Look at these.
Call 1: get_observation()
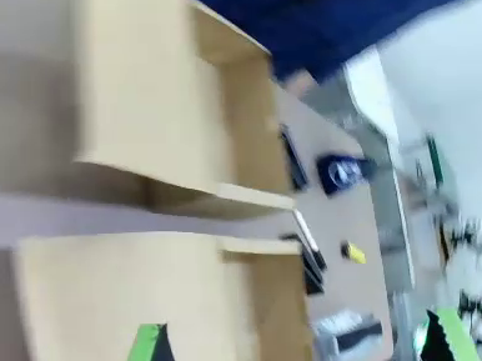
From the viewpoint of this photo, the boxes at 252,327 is 59.1 cm away.
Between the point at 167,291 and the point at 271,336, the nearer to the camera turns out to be the point at 167,291.
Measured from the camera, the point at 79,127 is 43.0 cm away.
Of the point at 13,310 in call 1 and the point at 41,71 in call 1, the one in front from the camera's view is the point at 13,310 in call 1.
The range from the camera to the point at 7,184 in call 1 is 34.8 cm.
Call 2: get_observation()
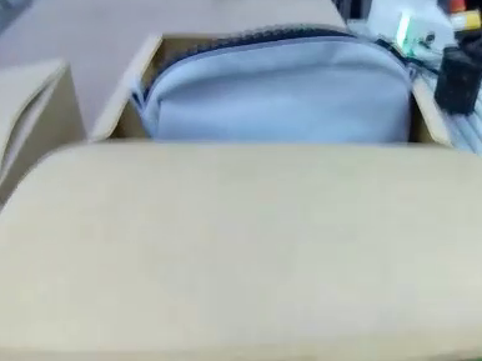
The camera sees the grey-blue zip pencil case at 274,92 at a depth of 29.6 cm.
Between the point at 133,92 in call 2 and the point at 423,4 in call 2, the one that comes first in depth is the point at 133,92 in call 2.
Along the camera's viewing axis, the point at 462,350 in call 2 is 9.3 cm out.
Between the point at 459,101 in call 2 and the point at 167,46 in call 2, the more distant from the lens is the point at 459,101 in call 2.
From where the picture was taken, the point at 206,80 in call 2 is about 28.9 cm away.
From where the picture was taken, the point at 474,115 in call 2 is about 72.2 cm away.
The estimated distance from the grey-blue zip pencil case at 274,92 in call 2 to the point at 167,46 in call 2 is 16.8 cm.
